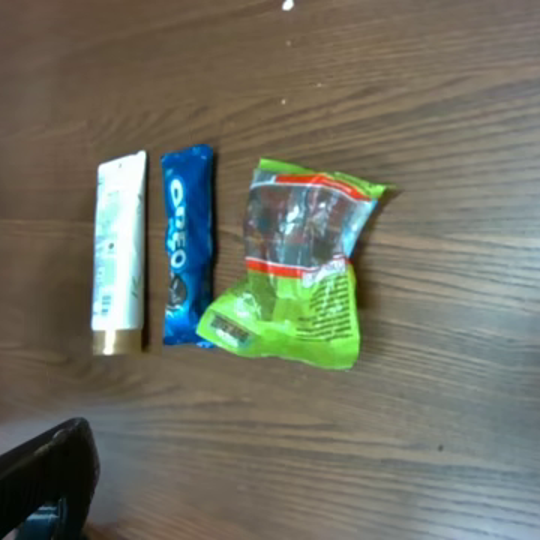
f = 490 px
Query: If the packet seen at (284, 314) were knocked directly away from the blue Oreo pack, would it slide toward the left or right edge of the picture?
(A) left
(B) right
Result: B
Query: Suppose the robot spins its wrist half a turn around the camera's viewing axis. Would the packet seen at (284, 314) then appear left or right of the blue Oreo pack?
(A) right
(B) left
Result: B
